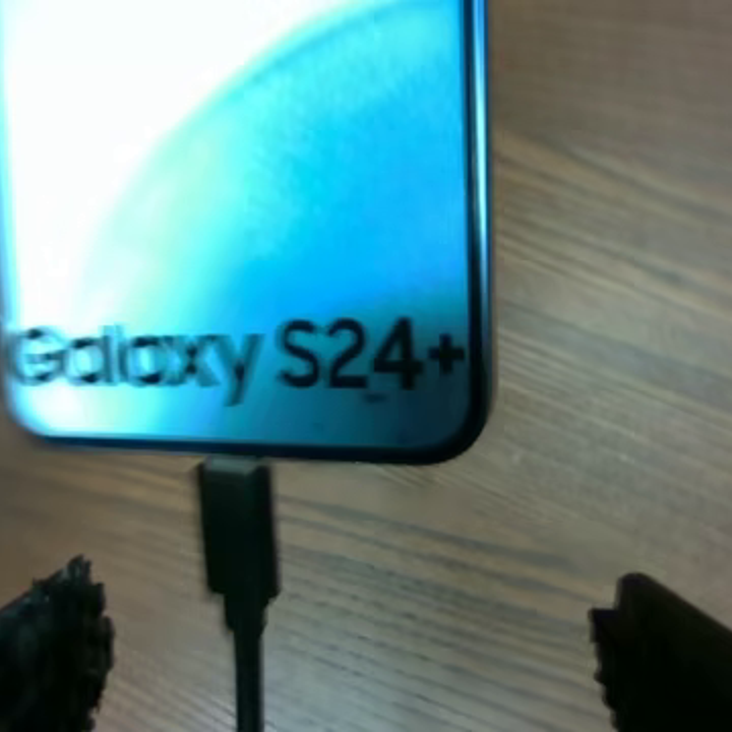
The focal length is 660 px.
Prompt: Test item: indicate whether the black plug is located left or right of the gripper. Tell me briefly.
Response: Left, that's it.

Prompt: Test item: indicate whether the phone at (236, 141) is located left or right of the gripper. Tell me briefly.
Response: Left, that's it.

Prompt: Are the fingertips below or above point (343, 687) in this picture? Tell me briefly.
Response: In the picture, the fingertips are above point (343, 687).

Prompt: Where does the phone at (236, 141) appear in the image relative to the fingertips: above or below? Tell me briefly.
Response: The phone at (236, 141) appears above the fingertips in the image.

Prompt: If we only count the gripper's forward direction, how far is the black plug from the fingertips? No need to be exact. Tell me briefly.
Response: Around 1 centimetre to go.

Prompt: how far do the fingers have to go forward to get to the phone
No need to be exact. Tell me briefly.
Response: 2 centimetres forward.

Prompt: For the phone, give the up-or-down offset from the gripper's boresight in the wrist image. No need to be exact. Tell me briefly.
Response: Roughly 6 centimetres up.

